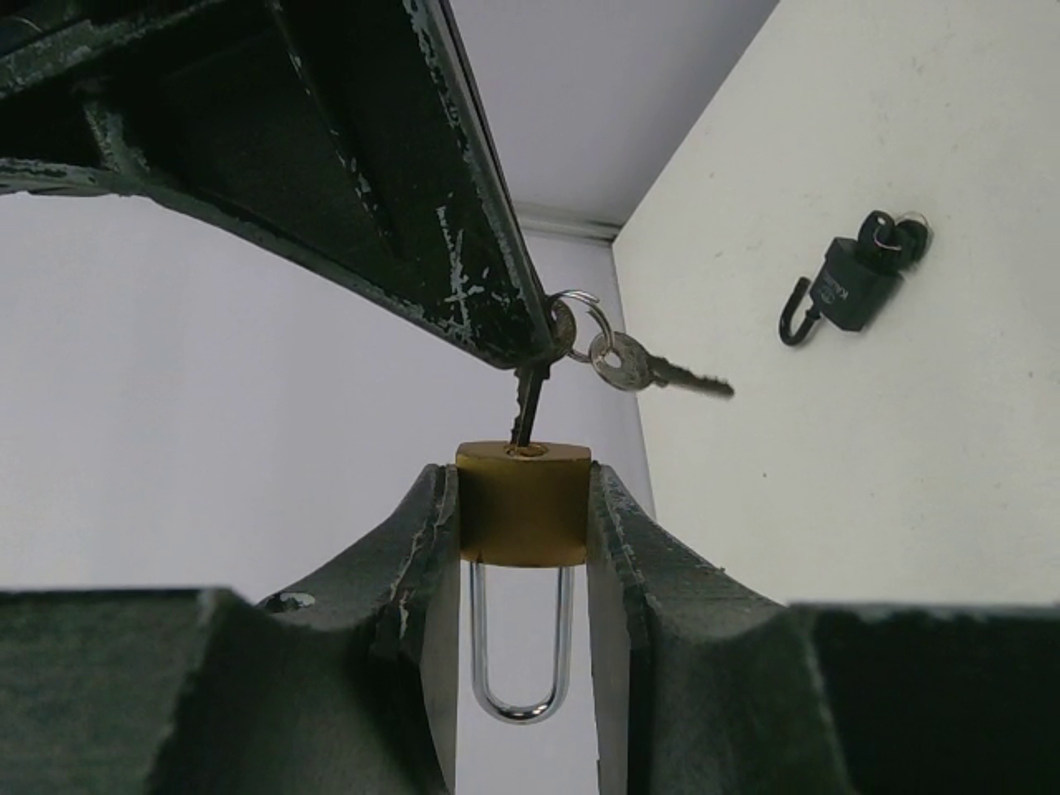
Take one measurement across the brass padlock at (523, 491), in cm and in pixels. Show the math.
Real span: about 2.5 cm
Endpoints: (523, 448), (523, 567)
Span in the image = 567 - 448 = 119 px
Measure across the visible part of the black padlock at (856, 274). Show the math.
Real span: about 12.4 cm
Endpoints: (796, 344), (906, 218)
Span in the image = sqrt((906 - 796)^2 + (344 - 218)^2) = 167 px
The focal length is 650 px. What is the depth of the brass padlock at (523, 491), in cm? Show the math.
Distance from the camera = focal length * real span / span in the image = 650 * 2.5 / 119 = 13.7 cm
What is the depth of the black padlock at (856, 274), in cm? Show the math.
Distance from the camera = focal length * real span / span in the image = 650 * 12.4 / 167 = 48.3 cm
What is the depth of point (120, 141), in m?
0.115
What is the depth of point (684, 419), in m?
0.695
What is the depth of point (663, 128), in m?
0.777
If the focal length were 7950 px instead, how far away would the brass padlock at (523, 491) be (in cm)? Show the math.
Distance from the camera = focal length * real span / span in the image = 7950 * 2.5 / 119 = 167.0 cm
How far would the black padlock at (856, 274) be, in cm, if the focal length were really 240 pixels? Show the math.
Distance from the camera = focal length * real span / span in the image = 240 * 12.4 / 167 = 17.8 cm
